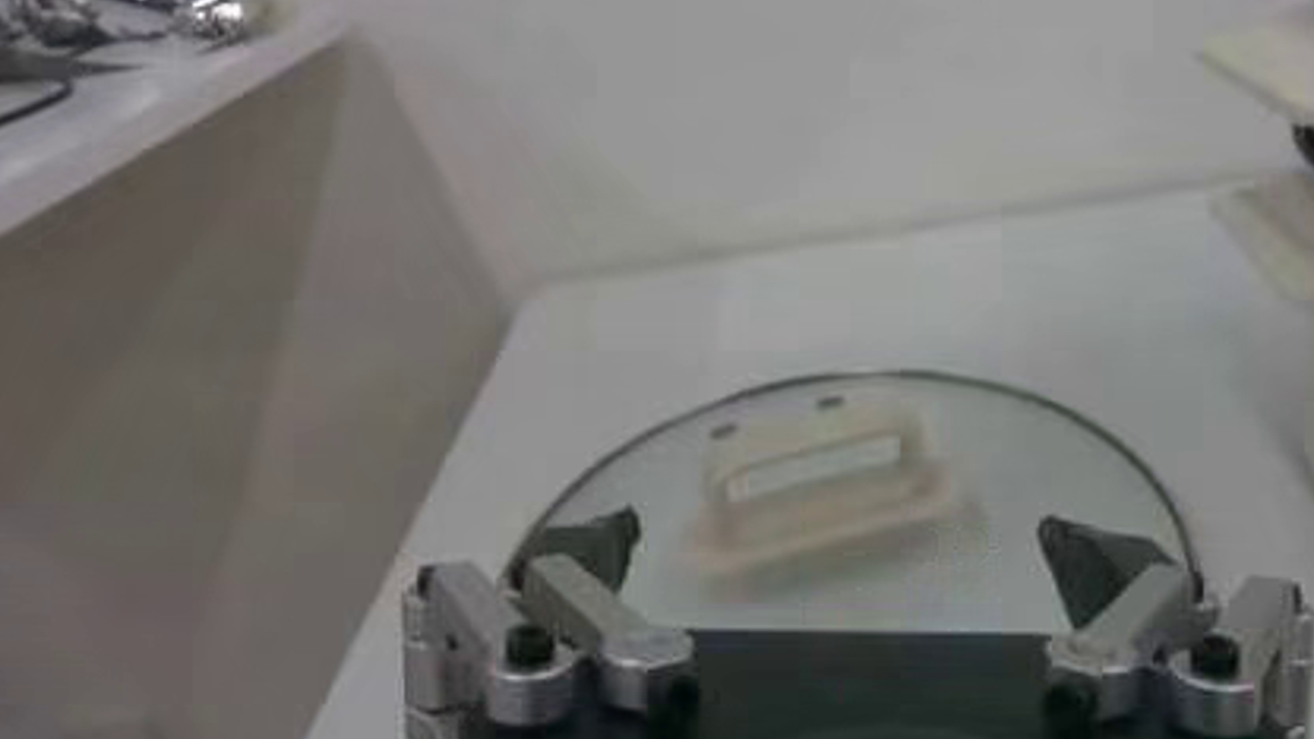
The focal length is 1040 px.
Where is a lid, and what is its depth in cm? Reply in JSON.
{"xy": [844, 497], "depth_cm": 40.9}
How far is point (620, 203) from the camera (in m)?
0.694
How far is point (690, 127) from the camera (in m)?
0.672
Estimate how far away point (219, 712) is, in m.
0.895
